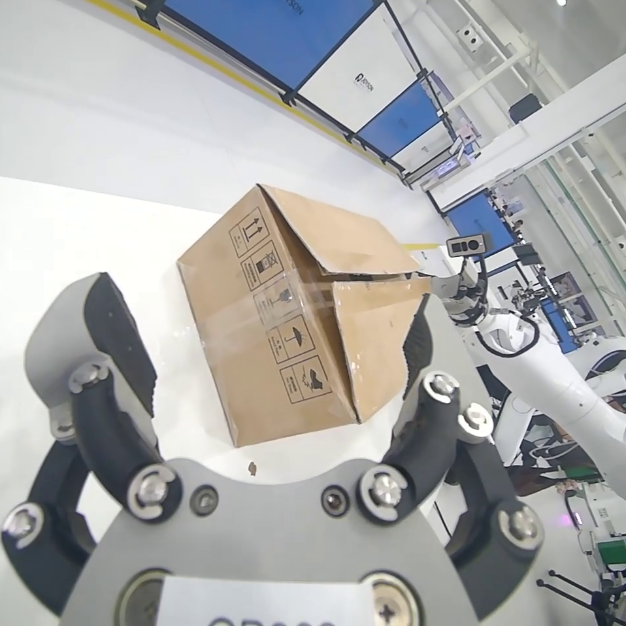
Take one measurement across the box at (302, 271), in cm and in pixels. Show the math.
Real size ≈ 23.1 cm
Edge pixels: (277, 189), (349, 422)
Size in the image = √((349 − 277)² + (422 − 189)²) = 244 px
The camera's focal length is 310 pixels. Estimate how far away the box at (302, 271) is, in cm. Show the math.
Distance from the camera = focal length × real size ÷ size in the image = 310 × 23.1 ÷ 244 = 29.3 cm
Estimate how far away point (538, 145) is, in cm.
481.4
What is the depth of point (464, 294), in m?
0.478
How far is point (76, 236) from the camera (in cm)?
32.6
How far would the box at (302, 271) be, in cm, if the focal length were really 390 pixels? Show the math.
Distance from the camera = focal length × real size ÷ size in the image = 390 × 23.1 ÷ 244 = 36.9 cm
